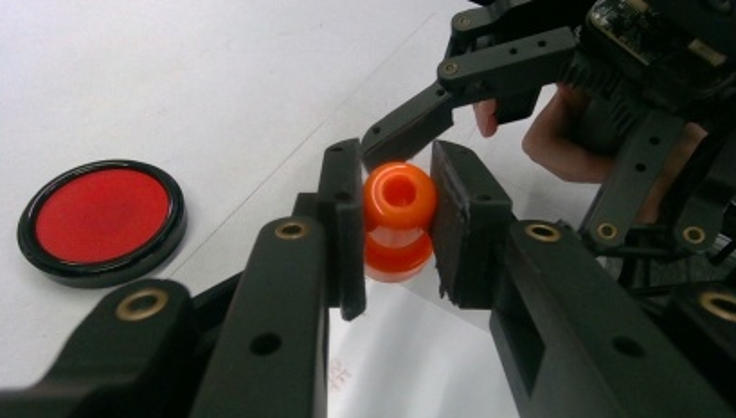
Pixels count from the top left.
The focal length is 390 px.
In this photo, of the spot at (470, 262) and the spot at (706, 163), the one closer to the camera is the spot at (470, 262).
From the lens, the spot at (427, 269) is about 21.0 centimeters away.
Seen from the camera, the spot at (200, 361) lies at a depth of 6.4 centimeters.
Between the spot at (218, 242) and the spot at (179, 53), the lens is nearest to the spot at (218, 242).
